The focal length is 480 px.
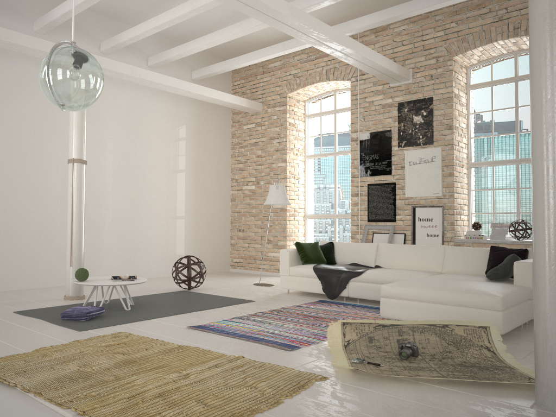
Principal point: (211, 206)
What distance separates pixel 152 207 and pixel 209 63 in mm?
3551

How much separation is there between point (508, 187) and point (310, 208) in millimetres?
3689

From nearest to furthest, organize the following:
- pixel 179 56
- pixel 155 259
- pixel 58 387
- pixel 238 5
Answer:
pixel 58 387
pixel 238 5
pixel 179 56
pixel 155 259

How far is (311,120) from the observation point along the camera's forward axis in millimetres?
10340

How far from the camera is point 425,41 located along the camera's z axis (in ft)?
26.3

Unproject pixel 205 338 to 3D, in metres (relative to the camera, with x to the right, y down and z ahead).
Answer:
(-0.05, 1.20, 4.38)

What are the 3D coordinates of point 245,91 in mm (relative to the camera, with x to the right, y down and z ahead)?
(754, -2550, 10779)

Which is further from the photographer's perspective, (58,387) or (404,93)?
(404,93)

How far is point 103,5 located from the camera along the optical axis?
27.3 feet

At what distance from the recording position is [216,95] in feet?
30.9

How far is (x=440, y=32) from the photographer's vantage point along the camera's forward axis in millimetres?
7837

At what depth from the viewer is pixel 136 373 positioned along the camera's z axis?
330 centimetres

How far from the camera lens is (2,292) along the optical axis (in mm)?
7142

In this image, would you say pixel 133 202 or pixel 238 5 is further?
pixel 133 202

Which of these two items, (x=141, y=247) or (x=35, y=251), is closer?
(x=35, y=251)

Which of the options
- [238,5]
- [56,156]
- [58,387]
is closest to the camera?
[58,387]

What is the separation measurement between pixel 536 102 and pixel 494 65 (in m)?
6.00

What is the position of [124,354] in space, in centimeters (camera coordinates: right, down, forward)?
(-68, 116, 379)

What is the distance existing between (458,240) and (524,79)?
2.72 m

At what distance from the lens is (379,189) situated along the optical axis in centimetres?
845

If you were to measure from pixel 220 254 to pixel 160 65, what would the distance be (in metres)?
4.20

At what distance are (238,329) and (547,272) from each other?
2735 millimetres

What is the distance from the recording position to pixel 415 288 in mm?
4851
